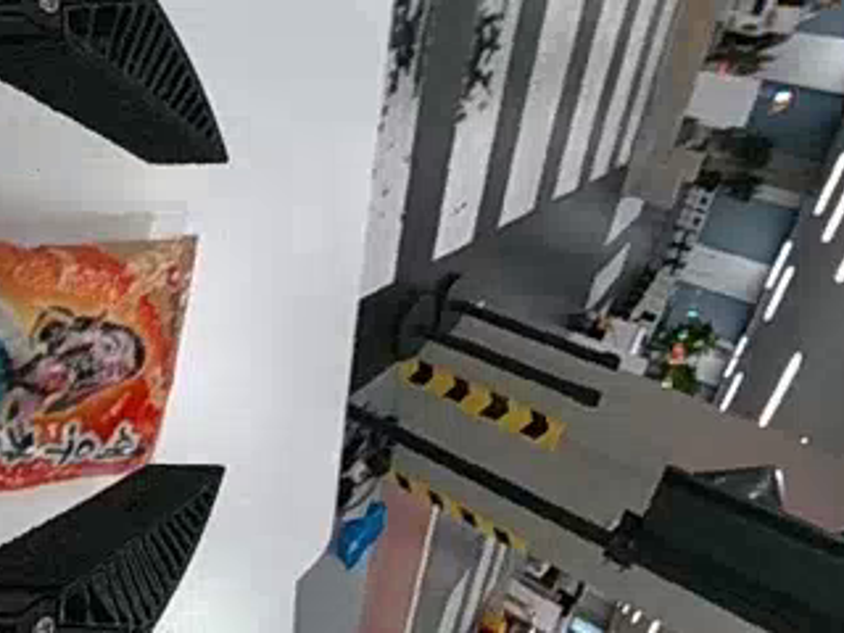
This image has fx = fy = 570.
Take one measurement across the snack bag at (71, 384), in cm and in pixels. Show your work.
Real size ≈ 13.4 cm
Opposite edges: (71, 246), (71, 476)
Size in the image = 476 − 246 = 230 px
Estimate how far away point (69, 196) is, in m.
0.320
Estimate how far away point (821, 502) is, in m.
2.278
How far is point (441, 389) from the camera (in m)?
2.622
